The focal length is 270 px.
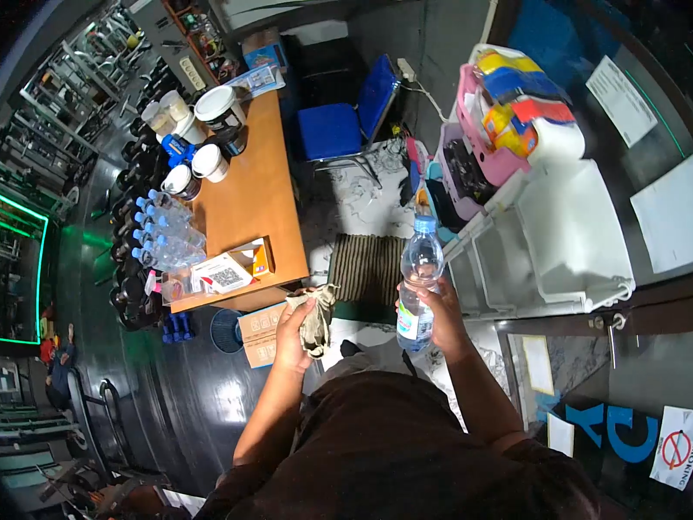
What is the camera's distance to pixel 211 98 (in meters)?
0.89

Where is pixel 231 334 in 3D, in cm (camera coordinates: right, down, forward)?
(-71.6, 45.3, 148.9)

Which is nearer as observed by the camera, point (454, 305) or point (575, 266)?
point (454, 305)

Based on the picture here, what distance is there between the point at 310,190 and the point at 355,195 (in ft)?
1.04

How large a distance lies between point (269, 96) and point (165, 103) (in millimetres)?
526

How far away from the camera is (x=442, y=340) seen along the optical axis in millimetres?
400

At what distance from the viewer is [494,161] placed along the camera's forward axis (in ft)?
1.89

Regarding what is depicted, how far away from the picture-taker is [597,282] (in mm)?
528

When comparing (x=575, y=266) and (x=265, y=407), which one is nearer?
(x=265, y=407)

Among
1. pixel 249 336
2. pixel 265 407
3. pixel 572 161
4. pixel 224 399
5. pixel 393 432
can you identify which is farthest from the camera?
pixel 224 399

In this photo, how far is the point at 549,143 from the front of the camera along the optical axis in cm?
41.7

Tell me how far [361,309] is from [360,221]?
1.756 ft

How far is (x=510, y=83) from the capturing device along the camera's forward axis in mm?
412

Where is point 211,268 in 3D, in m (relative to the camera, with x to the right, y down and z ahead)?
(-0.401, 0.021, 0.721)

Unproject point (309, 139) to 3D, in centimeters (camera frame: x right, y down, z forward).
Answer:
(-20.5, -66.6, 135.6)

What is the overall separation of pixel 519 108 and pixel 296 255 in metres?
0.78

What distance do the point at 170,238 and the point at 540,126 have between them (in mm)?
1079

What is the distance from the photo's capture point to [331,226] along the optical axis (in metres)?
1.66

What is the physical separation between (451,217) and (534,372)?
876mm

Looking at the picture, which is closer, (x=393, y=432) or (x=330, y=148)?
(x=393, y=432)

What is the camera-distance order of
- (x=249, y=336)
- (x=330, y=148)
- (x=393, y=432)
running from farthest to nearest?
1. (x=330, y=148)
2. (x=249, y=336)
3. (x=393, y=432)

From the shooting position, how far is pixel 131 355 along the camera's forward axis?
1.61 m

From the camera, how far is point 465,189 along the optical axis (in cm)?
87.1
